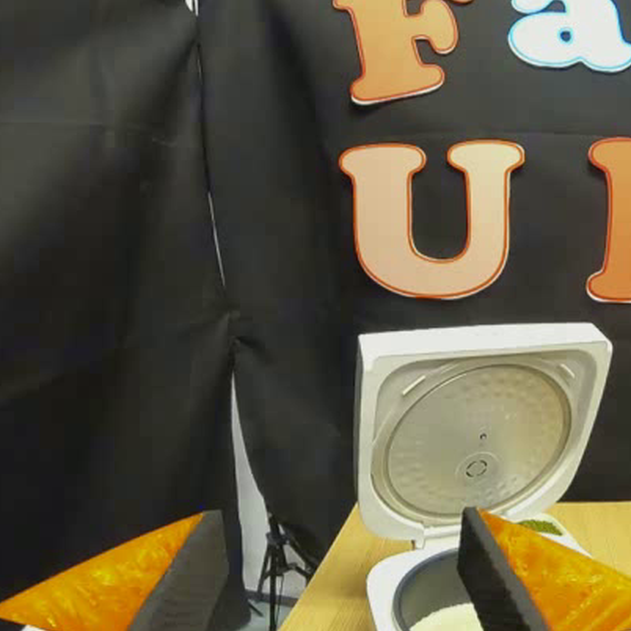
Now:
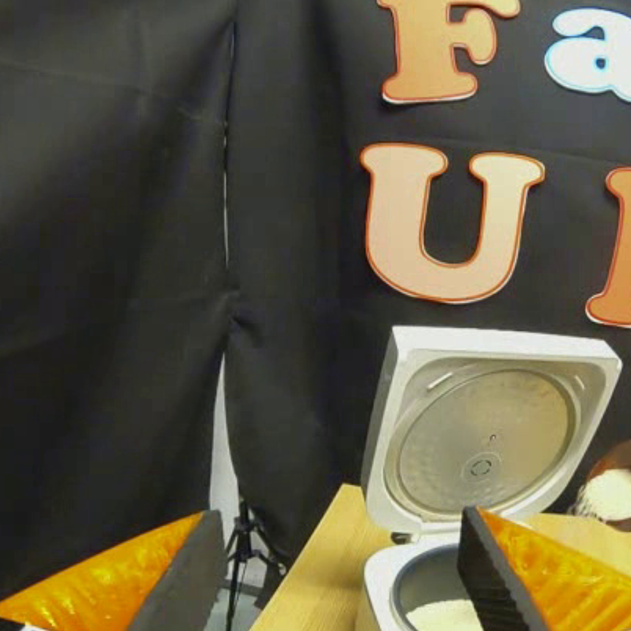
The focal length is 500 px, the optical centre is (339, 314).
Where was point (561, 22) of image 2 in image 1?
[519, 0]
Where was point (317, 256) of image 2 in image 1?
[312, 267]
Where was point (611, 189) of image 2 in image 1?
[595, 163]
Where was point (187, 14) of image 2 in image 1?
[147, 43]
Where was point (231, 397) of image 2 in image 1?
[245, 416]
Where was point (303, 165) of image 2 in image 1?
[285, 178]
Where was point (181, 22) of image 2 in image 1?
[140, 52]
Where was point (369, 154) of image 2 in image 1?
[347, 159]
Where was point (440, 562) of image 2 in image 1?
[443, 567]
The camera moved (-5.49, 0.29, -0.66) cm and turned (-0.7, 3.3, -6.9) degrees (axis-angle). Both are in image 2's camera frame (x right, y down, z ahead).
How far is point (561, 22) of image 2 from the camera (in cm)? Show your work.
Same point in image 1: (519, 0)
Lens distortion: too large to triangulate
Depth ≈ 74.3 cm
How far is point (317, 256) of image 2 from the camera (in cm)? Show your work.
Same point in image 1: (312, 267)
Lens distortion: too large to triangulate
Depth ≈ 100.9 cm
